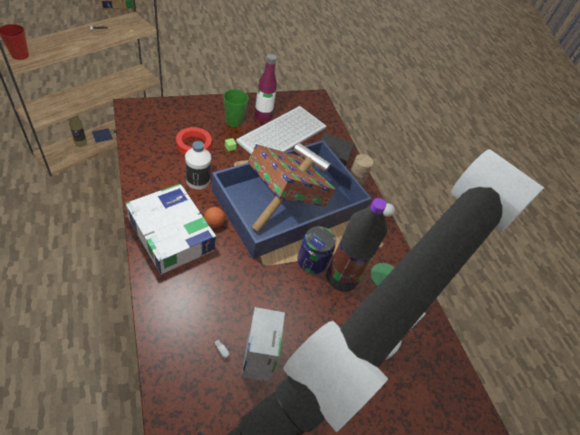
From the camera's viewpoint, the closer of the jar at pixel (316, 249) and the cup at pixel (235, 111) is the jar.
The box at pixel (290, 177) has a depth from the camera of 1.1 m.
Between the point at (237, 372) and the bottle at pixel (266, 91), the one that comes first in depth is the point at (237, 372).
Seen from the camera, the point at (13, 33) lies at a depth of 1.7 m.
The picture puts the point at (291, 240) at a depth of 1.2 m.
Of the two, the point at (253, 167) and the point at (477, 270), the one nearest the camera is the point at (253, 167).
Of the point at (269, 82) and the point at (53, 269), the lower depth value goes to the point at (269, 82).
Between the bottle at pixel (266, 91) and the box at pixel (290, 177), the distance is 0.4 m.
